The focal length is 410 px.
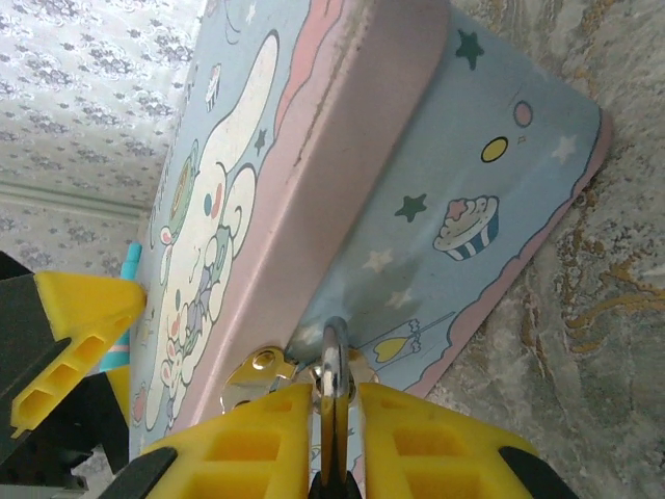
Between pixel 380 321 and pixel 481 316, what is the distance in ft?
0.106

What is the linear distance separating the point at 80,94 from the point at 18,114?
0.373ft

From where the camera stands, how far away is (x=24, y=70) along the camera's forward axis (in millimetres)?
498

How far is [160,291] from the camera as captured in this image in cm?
14.6

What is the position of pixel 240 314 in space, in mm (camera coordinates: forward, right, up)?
(83, -19, -13)

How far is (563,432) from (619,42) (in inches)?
3.74

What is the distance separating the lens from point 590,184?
0.098 m

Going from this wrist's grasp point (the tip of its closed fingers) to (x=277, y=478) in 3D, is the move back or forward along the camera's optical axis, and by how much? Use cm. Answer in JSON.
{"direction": "back", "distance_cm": 3.7}

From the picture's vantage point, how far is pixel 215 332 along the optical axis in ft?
0.299

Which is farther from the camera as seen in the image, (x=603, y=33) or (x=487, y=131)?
(x=603, y=33)

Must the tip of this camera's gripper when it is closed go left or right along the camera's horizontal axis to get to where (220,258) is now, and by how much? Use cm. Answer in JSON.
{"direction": "left", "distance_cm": 2.8}

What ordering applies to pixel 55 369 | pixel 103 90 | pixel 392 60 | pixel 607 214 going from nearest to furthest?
pixel 392 60 < pixel 607 214 < pixel 55 369 < pixel 103 90

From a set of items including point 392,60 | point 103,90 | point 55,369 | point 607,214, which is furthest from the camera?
point 103,90

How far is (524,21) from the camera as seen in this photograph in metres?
0.121

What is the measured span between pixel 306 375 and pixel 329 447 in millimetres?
27

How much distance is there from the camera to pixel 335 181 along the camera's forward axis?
0.072 metres

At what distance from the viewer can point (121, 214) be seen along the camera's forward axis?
81.0cm

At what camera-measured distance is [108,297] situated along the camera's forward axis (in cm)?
15.8

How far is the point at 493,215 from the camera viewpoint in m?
0.091

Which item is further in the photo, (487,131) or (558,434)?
(558,434)

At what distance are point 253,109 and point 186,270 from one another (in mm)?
54

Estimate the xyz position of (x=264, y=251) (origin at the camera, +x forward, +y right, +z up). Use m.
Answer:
(0.076, -0.013, 0.000)

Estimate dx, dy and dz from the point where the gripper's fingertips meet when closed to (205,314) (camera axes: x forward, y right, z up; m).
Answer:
(0.006, -0.033, 0.020)

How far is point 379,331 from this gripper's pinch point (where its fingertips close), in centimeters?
2.0

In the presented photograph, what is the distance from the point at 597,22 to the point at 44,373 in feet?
0.611

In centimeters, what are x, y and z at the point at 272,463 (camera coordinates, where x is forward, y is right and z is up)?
(6.0, -0.9, -3.2)
